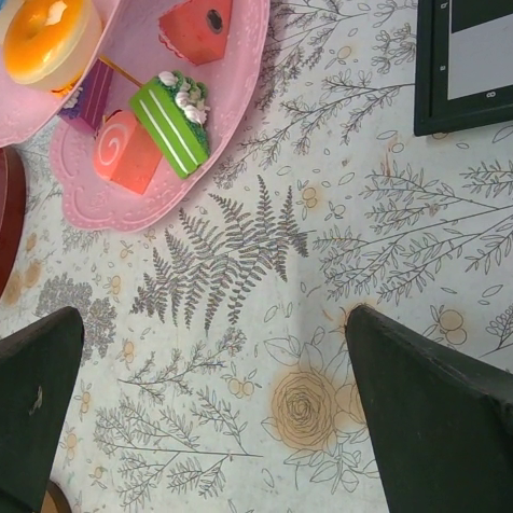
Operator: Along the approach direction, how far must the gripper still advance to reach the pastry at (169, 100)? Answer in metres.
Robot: 0.220 meters.
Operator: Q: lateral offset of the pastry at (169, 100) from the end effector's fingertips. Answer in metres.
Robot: 0.033 meters left.
